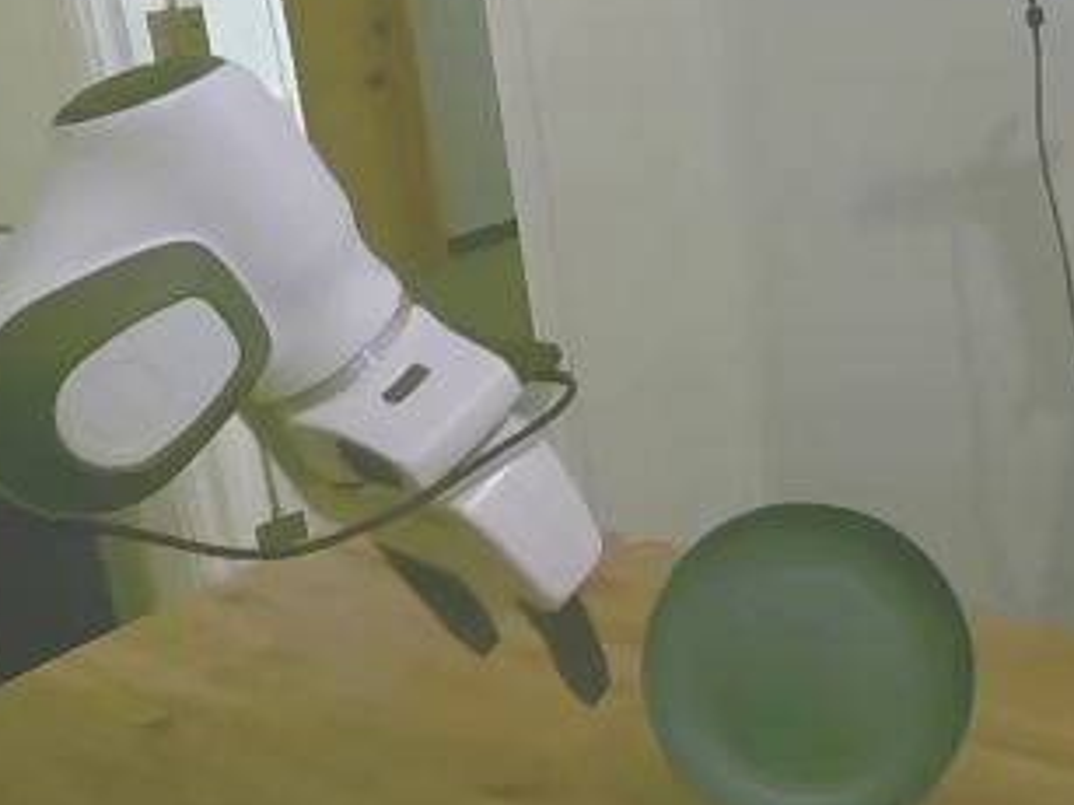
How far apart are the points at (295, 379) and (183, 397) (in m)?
0.06
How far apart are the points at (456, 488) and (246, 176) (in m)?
0.14
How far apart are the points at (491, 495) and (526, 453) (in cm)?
2.3
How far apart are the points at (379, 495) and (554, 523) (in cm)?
10.2
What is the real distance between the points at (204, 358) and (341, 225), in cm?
8.3
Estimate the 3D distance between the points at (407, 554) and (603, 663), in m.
0.11
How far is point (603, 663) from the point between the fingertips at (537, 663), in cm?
5.2
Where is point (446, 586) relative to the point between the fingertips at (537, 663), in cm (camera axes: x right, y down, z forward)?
-4.7, -3.8, 0.5
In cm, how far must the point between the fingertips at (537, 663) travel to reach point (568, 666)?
6.2
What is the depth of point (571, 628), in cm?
64.0
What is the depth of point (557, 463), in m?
0.57
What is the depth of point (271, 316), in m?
0.53
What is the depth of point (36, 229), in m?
0.50
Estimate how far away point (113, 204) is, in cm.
49.8
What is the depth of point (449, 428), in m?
0.54
